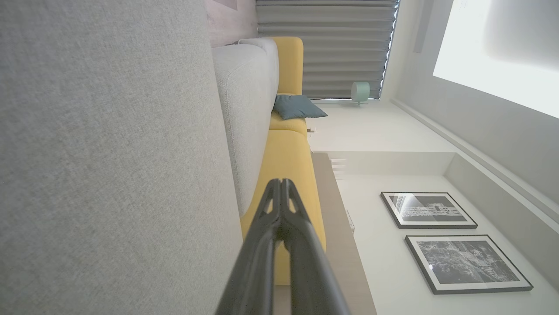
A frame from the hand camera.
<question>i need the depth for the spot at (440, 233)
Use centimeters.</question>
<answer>156.4</answer>
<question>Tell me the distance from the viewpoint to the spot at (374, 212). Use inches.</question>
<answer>70.7</answer>
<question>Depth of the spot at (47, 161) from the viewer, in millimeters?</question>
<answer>113</answer>
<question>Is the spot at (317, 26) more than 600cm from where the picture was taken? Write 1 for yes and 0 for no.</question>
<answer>0</answer>
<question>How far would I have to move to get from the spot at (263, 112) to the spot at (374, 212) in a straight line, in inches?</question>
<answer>50.8</answer>
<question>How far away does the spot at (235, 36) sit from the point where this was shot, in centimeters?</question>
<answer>197.7</answer>
